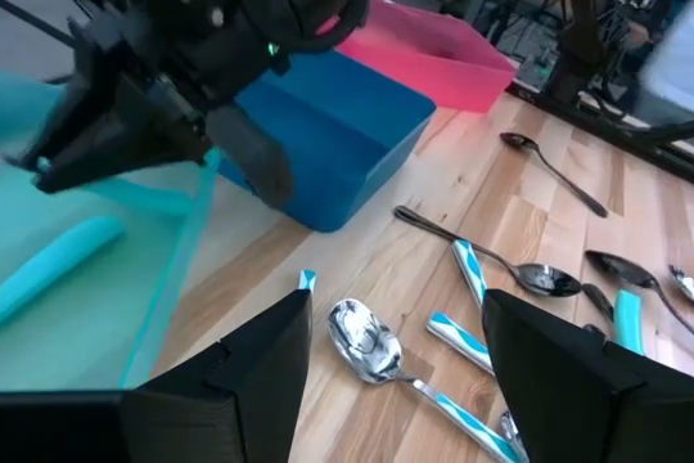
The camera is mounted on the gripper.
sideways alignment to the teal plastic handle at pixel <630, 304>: right 21.9 centimeters
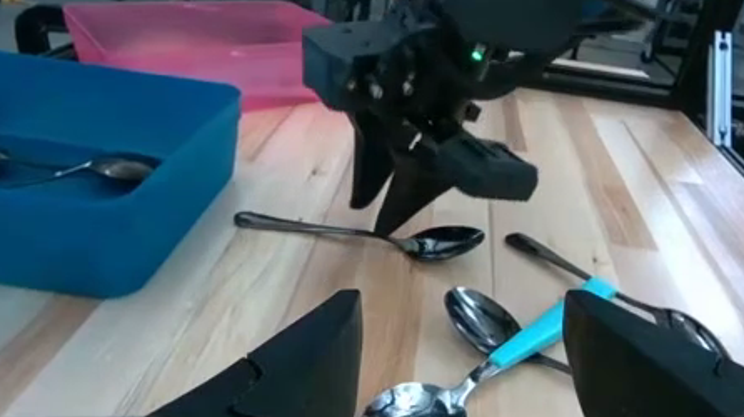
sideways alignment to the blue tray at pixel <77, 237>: left 17.9 centimeters
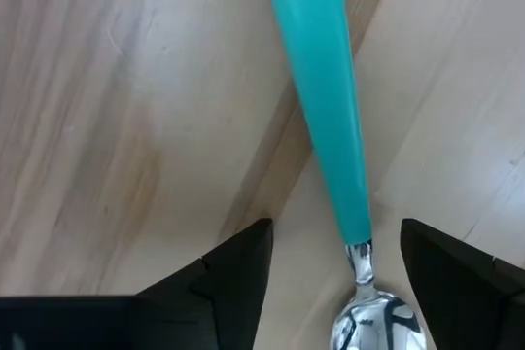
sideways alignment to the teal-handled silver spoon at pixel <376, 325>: right 1.5 centimeters
